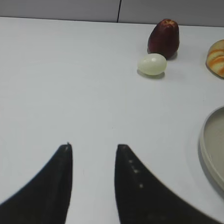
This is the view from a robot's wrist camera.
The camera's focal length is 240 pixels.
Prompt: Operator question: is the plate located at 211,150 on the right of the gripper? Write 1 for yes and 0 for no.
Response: 1

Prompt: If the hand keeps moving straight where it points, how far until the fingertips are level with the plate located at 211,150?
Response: Approximately 8.6 inches

